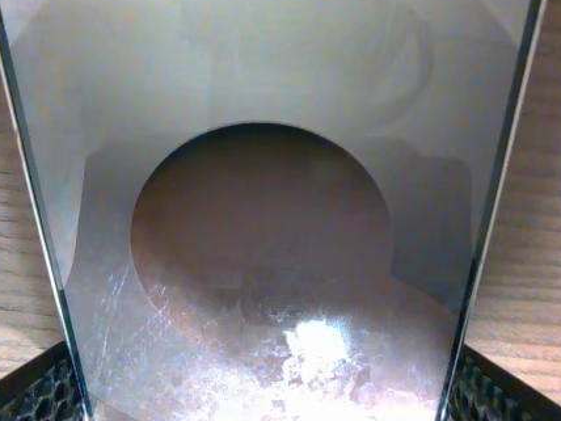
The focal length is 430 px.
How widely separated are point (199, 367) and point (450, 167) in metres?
0.061

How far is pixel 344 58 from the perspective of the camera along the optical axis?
0.067 metres

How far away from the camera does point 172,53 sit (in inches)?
2.56

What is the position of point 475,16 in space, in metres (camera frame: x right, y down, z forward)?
(0.030, -0.030, 0.067)

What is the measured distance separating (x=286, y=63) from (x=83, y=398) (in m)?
0.079

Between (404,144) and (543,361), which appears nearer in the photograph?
(404,144)

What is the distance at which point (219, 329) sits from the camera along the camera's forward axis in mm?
81

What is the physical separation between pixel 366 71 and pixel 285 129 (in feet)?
0.051

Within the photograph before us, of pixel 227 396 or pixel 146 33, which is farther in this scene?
pixel 227 396

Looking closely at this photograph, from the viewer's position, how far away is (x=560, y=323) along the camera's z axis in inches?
3.85

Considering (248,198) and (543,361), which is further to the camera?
(543,361)

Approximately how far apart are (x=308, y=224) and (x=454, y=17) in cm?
4.0

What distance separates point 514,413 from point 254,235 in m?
0.053

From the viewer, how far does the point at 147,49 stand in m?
0.064

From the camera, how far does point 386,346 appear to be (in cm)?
8.6

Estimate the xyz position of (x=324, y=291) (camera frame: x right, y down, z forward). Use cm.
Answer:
(0.8, 1.5, 8.1)

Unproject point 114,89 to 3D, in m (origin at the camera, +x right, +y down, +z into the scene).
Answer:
(-0.026, -0.019, 0.066)

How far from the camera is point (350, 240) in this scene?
7.8 centimetres

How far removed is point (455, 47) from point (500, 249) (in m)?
0.043

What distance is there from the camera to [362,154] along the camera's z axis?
0.073 m

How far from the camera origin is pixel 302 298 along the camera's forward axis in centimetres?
8.1
